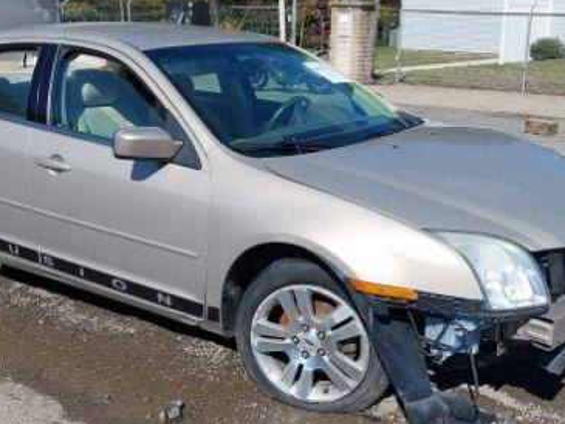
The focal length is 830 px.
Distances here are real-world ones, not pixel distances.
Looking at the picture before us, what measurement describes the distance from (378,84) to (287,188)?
1619 centimetres

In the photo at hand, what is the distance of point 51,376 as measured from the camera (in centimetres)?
403

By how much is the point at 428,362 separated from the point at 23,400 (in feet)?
6.05

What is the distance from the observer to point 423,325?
3.38m

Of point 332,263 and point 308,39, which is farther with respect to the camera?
point 308,39

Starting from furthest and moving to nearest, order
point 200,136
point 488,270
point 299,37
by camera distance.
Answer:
point 299,37, point 200,136, point 488,270

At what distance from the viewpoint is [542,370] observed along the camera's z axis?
4.11 metres

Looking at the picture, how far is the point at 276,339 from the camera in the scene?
12.1 feet

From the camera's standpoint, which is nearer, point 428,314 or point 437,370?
point 428,314

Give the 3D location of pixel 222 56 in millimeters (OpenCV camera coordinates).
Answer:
(-330, -847, 4553)

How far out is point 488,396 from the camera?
387cm

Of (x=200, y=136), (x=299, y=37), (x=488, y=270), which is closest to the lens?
(x=488, y=270)

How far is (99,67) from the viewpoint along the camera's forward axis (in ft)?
14.4

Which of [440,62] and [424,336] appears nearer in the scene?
[424,336]

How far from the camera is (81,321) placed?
471 cm

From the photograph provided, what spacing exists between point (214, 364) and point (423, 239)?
1430 millimetres

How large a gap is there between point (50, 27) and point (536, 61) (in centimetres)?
2386

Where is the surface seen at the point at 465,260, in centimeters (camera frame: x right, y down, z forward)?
(70, 19, 322)

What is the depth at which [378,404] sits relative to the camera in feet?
12.4

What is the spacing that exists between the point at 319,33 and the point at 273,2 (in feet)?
8.16

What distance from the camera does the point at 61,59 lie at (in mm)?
4502

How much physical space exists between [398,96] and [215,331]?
45.0ft

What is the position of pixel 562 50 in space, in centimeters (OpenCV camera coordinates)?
(896, -517, 2708)
